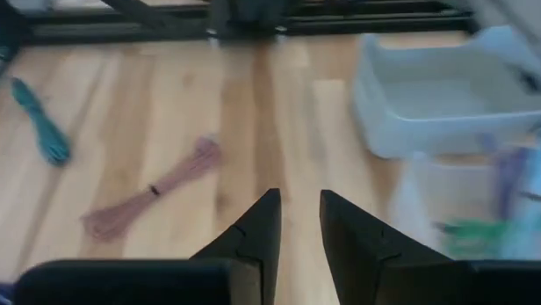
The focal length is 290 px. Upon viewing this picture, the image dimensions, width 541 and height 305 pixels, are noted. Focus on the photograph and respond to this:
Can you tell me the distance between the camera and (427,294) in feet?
0.143

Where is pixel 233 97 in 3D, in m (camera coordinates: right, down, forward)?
(-0.052, -0.077, 0.394)

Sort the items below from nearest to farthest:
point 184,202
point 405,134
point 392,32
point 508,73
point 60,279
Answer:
1. point 60,279
2. point 405,134
3. point 184,202
4. point 508,73
5. point 392,32

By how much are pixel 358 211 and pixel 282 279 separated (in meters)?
0.211

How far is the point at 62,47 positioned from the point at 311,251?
493 mm

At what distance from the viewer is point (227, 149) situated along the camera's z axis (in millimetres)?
347

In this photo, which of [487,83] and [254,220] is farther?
[487,83]

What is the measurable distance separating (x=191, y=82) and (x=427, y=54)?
1.057 ft

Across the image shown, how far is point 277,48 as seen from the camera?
17.72 inches

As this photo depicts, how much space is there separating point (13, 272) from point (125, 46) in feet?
1.118

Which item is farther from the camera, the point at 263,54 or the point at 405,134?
the point at 263,54

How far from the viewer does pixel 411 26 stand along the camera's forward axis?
1.520 feet

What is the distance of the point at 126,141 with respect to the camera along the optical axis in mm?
354

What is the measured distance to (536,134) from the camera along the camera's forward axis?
29.2 centimetres

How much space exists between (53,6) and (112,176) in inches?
14.63

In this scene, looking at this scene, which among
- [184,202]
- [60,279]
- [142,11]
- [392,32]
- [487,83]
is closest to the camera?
[60,279]

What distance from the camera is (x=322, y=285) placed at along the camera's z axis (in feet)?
0.870

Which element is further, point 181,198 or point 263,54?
point 263,54

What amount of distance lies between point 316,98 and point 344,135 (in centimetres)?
7.0

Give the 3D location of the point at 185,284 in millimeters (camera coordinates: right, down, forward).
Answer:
(-11, 17, 36)

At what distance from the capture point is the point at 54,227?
0.296 metres

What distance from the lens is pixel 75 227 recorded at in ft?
0.971

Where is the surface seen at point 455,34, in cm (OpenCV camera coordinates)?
(30.6, -19.5, 46.3)
